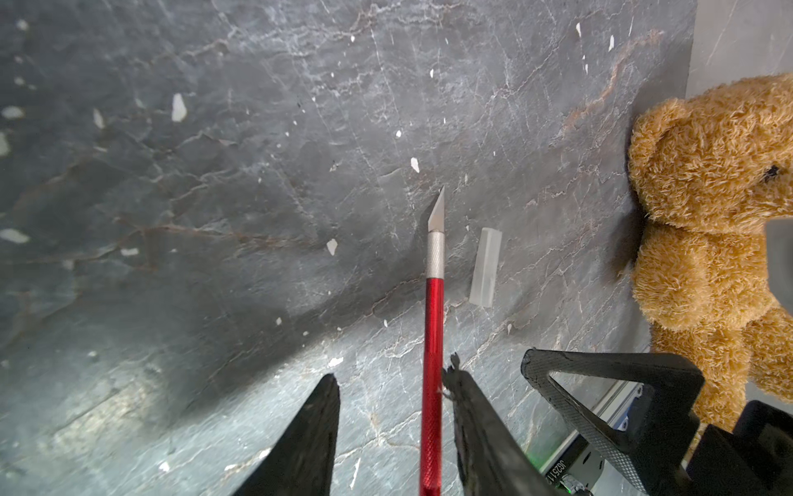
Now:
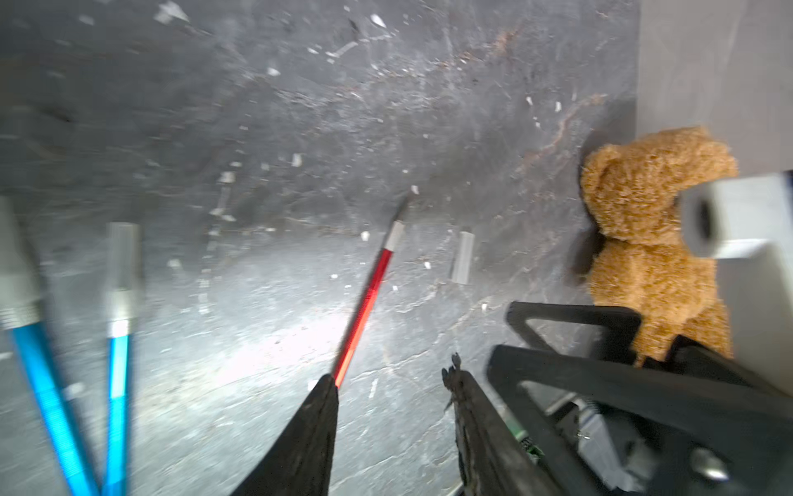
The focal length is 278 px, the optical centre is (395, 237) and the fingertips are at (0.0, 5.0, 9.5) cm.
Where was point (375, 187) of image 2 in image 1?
[348, 160]
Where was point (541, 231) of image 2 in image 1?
[580, 219]
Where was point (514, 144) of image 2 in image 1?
[556, 95]
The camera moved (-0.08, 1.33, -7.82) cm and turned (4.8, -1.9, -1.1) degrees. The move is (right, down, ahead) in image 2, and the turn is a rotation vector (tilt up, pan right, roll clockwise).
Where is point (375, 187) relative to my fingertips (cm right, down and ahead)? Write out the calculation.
Match in image 1: (348, 160)
Lens distortion: small
With the camera's turn undone = (348, 160) rotated by (-4.8, 1.9, 1.1) degrees = (359, 184)
Disparity in x = 359 - 375 = -16 px
Pixels from centre = 359 - 395 = -36 px
Depth = (focal length · move right - pixels from centre · move ahead) / disparity = (278 · (-0.08) - (-36) · (-7.82)) / (-16) = (-22.24 - 281.52) / (-16) = -303.76 / (-16) = 19.0 cm
Right of the camera ≈ -1.4 cm
Down from the camera ≈ -3.2 cm
From the fingertips = (right, down, depth) - fingertips = (-1.4, -3.2, 19.0) - (0.0, 5.0, 9.5) = (-1.4, -8.2, 9.5) cm
If I closed now, would that point be between the fingertips? no
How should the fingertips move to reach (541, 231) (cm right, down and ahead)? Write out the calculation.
Match in image 1: (580, 219)
Lens distortion: small
With the camera's turn undone = (580, 219) rotated by (-4.8, 1.9, 1.1) degrees = (593, 246)
Disparity in x = 593 - 541 = 52 px
Pixels from centre = 593 - 395 = 198 px
Depth = (focal length · move right - pixels from centre · move ahead) / disparity = (278 · (-0.08) - 198 · (-7.82)) / 52 = (-22.24 - (-1548.36)) / 52 = 1526.12 / 52 = 29.3 cm
Right of the camera = (x - centre x) · depth / focal length = (541 - 395) · 29.3 / 278 = 15.4 cm
Down from the camera = (y - centre y) · depth / focal length = (231 - 237) · 29.3 / 278 = -0.6 cm
From the fingertips = (right, down, depth) - fingertips = (15.4, -0.6, 29.3) - (0.0, 5.0, 9.5) = (15.4, -5.6, 19.8) cm
If I closed now, would that point be between the fingertips? no
